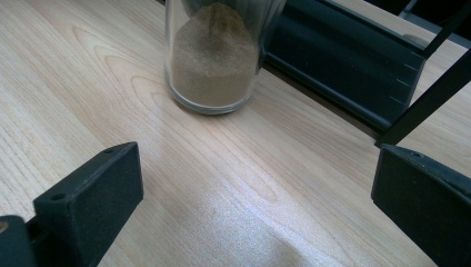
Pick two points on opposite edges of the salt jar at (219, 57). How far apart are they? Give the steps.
Real size ≈ 5.6 cm
Endpoints: (166, 57), (262, 57)
Apparent size = 262 - 166 = 96 px
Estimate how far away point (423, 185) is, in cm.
7.0
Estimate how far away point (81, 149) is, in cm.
12.2
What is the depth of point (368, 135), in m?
0.182
